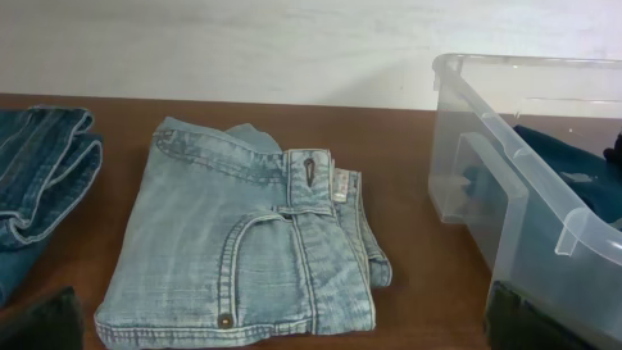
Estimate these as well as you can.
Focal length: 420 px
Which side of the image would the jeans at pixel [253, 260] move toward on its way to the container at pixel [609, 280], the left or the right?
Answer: right
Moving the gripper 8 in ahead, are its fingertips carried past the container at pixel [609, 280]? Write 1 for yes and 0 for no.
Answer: 1
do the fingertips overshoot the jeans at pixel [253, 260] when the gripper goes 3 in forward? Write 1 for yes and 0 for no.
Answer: 0
